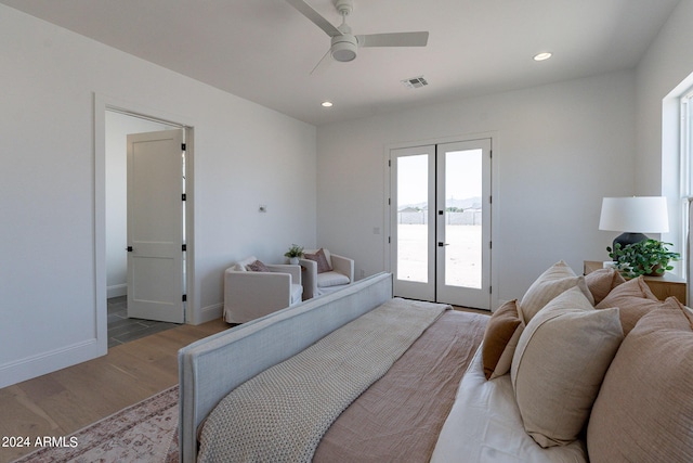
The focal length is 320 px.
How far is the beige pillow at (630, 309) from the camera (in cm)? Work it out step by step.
Endpoints: (624, 335), (661, 301)
Physical size ~ 18.6 cm
Size in pixels = sqrt((661 - 624)**2 + (335 - 301)**2) = 50 px
Distance from the camera = focal length * physical size / size in pixels = 320 * 18.6 / 50 = 119.0 cm
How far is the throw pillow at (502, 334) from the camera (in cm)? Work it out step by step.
Endpoints: (516, 299), (486, 379)
Physical size ~ 36.0 cm
Size in pixels = sqrt((516 - 486)**2 + (379 - 299)**2) = 85 px
Distance from the camera = focal length * physical size / size in pixels = 320 * 36.0 / 85 = 135.5 cm
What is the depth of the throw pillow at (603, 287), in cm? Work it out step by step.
Endpoints: (590, 292), (619, 272)
Physical size ~ 16.9 cm
Size in pixels = sqrt((619 - 590)**2 + (292 - 272)**2) = 35 px
Distance from the camera = focal length * physical size / size in pixels = 320 * 16.9 / 35 = 154.5 cm
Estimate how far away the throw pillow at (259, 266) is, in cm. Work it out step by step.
Endpoints: (246, 266), (268, 266)
Physical size ~ 26.2 cm
Size in pixels = 268 - 246 = 22 px
Distance from the camera = focal length * physical size / size in pixels = 320 * 26.2 / 22 = 381.1 cm
